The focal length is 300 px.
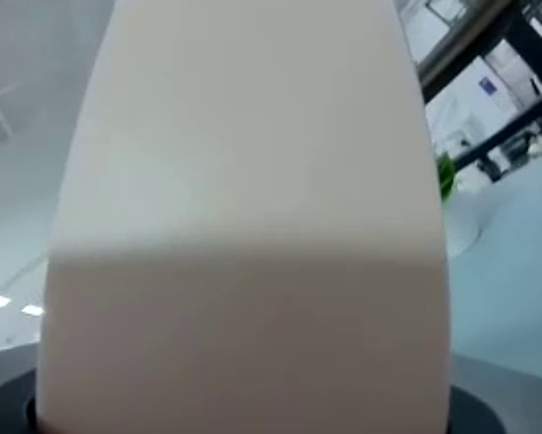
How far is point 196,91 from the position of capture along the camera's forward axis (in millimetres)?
58

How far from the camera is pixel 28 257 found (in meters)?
2.194

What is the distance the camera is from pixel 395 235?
0.059 m

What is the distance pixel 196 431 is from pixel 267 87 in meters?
0.071

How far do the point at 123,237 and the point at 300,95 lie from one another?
0.047m

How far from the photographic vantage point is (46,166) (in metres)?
2.325

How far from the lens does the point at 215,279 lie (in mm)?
54

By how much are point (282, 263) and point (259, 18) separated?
0.057 meters

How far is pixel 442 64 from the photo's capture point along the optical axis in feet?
1.700

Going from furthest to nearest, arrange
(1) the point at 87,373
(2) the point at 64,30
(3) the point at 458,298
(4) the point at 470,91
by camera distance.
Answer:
(4) the point at 470,91 → (2) the point at 64,30 → (3) the point at 458,298 → (1) the point at 87,373

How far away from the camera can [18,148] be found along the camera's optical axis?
2.186 metres

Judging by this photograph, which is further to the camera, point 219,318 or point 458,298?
point 458,298

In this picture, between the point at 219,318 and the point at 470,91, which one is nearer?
the point at 219,318

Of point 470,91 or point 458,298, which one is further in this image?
point 470,91

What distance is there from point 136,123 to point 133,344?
44mm

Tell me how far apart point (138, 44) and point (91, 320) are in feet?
0.204

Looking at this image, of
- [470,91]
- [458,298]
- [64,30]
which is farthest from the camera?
[470,91]

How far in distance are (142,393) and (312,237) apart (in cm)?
4.4

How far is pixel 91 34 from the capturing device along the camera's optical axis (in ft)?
7.117

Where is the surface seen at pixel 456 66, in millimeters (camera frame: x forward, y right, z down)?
(509, 381, -292)

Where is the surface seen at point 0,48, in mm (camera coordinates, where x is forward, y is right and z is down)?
(1560, -2126, -1304)

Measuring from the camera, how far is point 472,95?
5104mm

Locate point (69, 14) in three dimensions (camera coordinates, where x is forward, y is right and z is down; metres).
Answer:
(1.853, -1.705, -1.720)
